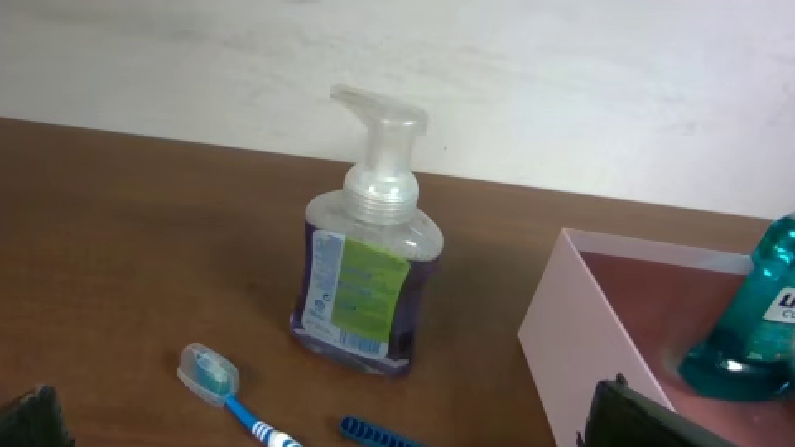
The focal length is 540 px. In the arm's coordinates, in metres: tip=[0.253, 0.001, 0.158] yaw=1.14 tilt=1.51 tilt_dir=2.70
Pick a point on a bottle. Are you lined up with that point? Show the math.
Bottle: pixel (371, 237)
Going straight down, the gripper lands: below the image
Error right in the image ≈ 0.033 m
Error up in the image ≈ 0.191 m
Image right, in the arm's axes = (cos(yaw), sin(yaw)) = (cos(1.14), sin(1.14)) = (0.418, 0.909)
Image up, in the arm's axes = (-sin(yaw), cos(yaw)) = (-0.909, 0.418)
Move = error right × image right + error up × image up = 0.033 × (0.418, 0.909) + 0.191 × (-0.909, 0.418) = (-0.160, 0.110) m
New position = tip + move = (0.253, 0.001) + (-0.160, 0.110) = (0.093, 0.111) m
Length of the move = √((-0.160)² + 0.110²) = 0.194 m
Lined up (within 0.02 m)? 0.194 ≥ 0.02, so no
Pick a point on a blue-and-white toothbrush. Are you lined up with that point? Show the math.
Blue-and-white toothbrush: pixel (206, 370)
Going straight down, the gripper lands: below the image
Error right in the image ≈ -0.050 m
Error up in the image ≈ 0.160 m
Image right, in the arm's axes = (cos(yaw), sin(yaw)) = (cos(1.14), sin(1.14)) = (0.418, 0.909)
Image up, in the arm's axes = (-sin(yaw), cos(yaw)) = (-0.909, 0.418)
Move = error right × image right + error up × image up = -0.050 × (0.418, 0.909) + 0.160 × (-0.909, 0.418) = (-0.166, 0.021) m
New position = tip + move = (0.253, 0.001) + (-0.166, 0.021) = (0.087, 0.022) m
Length of the move = √((-0.166)² + 0.021²) = 0.167 m
Lined up (within 0.02 m)? 0.167 ≥ 0.02, so no
